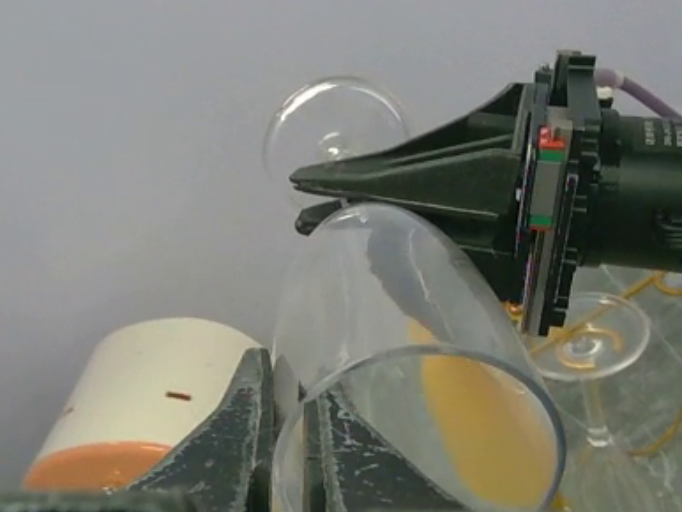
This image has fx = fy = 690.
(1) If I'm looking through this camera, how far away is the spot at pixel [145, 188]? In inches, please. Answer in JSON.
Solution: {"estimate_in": 27.0}
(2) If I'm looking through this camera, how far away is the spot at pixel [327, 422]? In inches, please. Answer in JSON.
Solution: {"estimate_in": 4.2}
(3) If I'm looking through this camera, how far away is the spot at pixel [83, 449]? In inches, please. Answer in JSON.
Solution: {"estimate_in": 21.7}
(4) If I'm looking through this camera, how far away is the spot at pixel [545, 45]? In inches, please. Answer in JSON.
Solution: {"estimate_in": 31.3}
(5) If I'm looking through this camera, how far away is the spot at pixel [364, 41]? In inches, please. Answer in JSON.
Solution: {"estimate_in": 27.9}
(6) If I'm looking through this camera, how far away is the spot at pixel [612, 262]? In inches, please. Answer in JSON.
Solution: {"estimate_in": 10.3}
